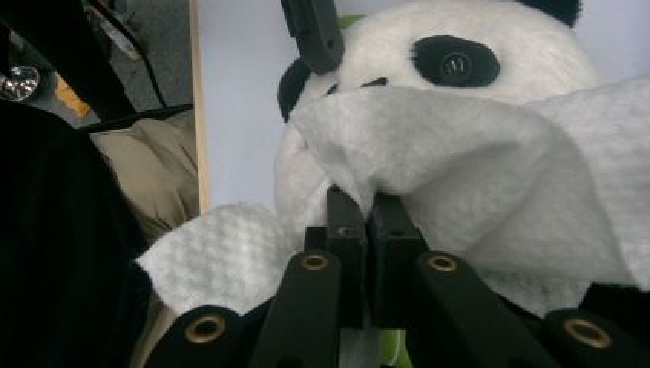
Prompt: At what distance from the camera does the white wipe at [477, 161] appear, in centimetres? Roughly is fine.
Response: 10 cm.

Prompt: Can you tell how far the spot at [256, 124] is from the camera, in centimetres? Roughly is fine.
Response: 25 cm.

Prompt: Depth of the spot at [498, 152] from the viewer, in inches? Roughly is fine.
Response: 4 in.

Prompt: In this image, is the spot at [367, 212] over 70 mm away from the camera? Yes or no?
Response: Yes.

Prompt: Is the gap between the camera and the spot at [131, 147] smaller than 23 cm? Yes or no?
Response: No.

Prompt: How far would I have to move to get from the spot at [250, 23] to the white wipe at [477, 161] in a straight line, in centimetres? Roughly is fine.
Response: 26 cm.

